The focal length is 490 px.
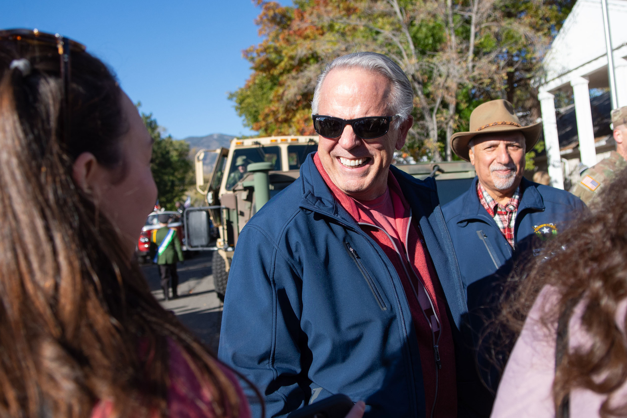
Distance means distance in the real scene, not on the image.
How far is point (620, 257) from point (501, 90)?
45.7 feet

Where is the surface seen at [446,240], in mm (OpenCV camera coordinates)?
(578, 136, 2099)

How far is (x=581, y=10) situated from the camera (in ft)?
42.5

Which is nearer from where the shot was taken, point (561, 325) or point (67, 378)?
point (67, 378)

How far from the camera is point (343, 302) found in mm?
1663

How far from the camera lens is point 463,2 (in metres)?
13.5

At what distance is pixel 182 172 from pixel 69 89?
47044 millimetres

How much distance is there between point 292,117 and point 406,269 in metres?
15.6

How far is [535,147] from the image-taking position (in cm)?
1688

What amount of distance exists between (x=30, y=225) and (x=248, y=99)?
2385cm

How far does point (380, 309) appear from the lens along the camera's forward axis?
167cm

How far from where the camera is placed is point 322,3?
1497 cm

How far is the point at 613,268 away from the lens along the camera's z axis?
0.81m

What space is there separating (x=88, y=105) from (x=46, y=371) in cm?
46

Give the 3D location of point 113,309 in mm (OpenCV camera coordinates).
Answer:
(-332, 167, 812)

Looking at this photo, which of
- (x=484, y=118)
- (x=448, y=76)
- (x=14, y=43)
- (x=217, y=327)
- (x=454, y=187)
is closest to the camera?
(x=14, y=43)

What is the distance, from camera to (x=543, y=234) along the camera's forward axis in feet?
8.24

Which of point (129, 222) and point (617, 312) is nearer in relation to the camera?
point (617, 312)

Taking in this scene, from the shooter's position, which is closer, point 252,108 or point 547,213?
point 547,213

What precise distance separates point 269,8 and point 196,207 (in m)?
15.9

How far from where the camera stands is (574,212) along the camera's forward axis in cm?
117

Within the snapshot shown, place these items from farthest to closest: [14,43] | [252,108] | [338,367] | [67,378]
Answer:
[252,108]
[338,367]
[14,43]
[67,378]

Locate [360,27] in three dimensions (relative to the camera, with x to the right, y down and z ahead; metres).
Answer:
(1.28, -4.93, 13.22)
